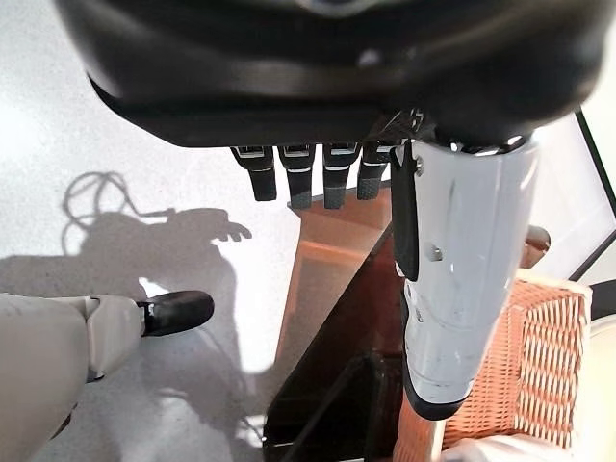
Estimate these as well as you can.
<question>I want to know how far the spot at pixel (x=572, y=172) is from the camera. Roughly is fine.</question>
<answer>52 inches.</answer>
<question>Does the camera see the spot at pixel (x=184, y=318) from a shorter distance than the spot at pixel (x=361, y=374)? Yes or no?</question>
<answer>No.</answer>
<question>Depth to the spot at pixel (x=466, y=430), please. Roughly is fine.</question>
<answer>14 inches.</answer>
